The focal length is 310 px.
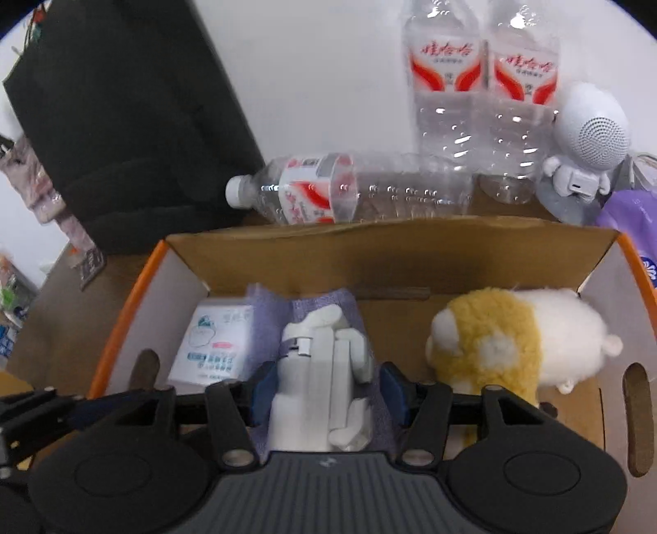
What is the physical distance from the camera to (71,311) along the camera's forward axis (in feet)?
1.046

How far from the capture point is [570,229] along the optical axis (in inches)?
5.26

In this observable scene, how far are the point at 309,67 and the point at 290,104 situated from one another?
0.160ft

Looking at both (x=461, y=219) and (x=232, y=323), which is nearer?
(x=461, y=219)

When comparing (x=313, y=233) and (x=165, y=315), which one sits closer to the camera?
(x=313, y=233)

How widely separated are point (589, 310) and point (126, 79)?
13.48 inches

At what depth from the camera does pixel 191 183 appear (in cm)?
23.6

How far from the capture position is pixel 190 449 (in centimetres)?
5.2

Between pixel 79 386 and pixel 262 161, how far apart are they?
0.339m

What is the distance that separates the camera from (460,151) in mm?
235

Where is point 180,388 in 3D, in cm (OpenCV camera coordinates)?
(-9.5, 5.9, 16.9)

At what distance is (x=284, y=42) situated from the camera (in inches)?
8.35

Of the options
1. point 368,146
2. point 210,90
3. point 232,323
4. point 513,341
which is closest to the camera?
point 513,341

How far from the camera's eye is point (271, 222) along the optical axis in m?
0.278

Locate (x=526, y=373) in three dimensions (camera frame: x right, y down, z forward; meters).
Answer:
(0.091, 0.036, 0.118)

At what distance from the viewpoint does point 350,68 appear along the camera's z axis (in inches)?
8.94

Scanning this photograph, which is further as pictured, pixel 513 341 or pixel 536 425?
pixel 513 341

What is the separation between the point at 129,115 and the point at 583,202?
414mm

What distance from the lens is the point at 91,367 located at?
0.248 metres

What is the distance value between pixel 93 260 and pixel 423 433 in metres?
0.498

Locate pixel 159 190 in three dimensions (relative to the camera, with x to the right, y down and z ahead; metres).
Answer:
(-0.159, -0.097, 0.239)

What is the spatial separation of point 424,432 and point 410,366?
12.2cm

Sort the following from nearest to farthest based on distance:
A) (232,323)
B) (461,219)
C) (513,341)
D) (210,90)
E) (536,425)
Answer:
(536,425)
(513,341)
(461,219)
(232,323)
(210,90)
